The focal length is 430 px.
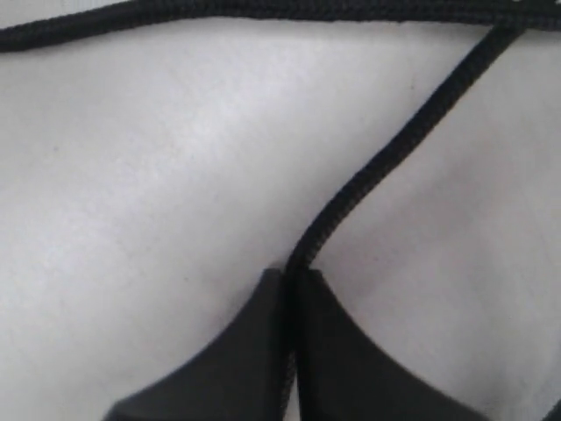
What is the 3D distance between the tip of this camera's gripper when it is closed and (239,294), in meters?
0.018

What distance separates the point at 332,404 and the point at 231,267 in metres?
0.076

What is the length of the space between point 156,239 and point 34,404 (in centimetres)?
6.7

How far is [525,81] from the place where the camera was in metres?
0.121

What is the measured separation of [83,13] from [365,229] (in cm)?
9.9

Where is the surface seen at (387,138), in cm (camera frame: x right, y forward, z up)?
(3.1, 12.4, 1.6)

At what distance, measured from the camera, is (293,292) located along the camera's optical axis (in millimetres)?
111

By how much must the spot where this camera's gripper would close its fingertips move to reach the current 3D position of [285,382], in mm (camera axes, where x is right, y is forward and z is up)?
(0, 7, -22)

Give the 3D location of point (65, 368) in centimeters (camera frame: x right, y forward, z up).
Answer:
(-6.6, 13.5, -5.5)

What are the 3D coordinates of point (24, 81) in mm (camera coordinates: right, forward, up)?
(-74, 126, 32)

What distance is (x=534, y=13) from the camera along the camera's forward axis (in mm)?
107

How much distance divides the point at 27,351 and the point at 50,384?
0.041 ft

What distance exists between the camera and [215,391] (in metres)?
0.061

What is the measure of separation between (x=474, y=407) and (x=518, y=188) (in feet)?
0.222

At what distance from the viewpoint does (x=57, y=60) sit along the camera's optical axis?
0.125 metres

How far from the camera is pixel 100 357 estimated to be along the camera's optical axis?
0.134m

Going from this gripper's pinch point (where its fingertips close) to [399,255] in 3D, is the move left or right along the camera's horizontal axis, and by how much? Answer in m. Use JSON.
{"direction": "right", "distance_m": 0.034}

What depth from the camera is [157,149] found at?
12.7 centimetres

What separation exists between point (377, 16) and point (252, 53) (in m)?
0.035

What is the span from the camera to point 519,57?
0.120 m

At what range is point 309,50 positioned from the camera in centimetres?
12.2

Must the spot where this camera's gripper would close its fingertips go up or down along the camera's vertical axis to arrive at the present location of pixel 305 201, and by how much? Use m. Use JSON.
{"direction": "up", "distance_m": 0.031}
